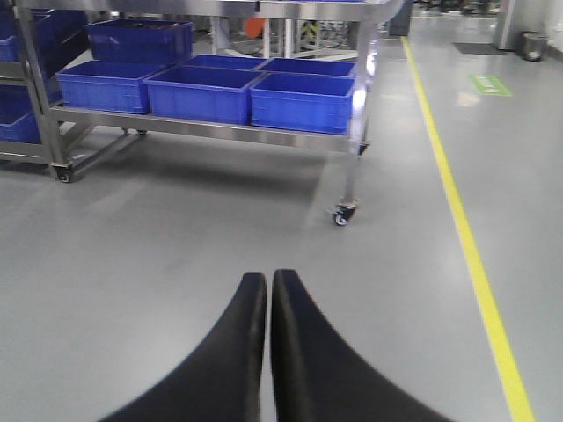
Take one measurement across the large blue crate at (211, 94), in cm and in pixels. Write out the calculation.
Physical span ~ 43.1 cm
Edge pixels: (149, 88), (250, 98)
Span in the image = sqrt((250 - 149)**2 + (98 - 88)**2) = 101 px
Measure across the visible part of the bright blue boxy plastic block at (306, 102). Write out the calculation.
Physical span ~ 40.0 cm
Edge pixels: (252, 99), (351, 106)
Span in the image = sqrt((351 - 252)**2 + (106 - 99)**2) = 99 px
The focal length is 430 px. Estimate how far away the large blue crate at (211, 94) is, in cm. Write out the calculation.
Distance = focal length * physical span / span in the image = 430 * 43.1 / 101 = 183.5 cm
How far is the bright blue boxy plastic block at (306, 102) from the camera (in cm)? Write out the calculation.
Distance = focal length * physical span / span in the image = 430 * 40.0 / 99 = 173.7 cm
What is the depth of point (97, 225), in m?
1.844
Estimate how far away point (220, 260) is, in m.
1.637
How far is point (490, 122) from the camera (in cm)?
304.9
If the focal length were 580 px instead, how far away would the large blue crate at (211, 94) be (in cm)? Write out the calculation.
Distance = focal length * physical span / span in the image = 580 * 43.1 / 101 = 247.5 cm
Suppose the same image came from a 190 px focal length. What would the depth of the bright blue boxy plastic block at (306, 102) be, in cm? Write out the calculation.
Distance = focal length * physical span / span in the image = 190 * 40.0 / 99 = 76.8 cm
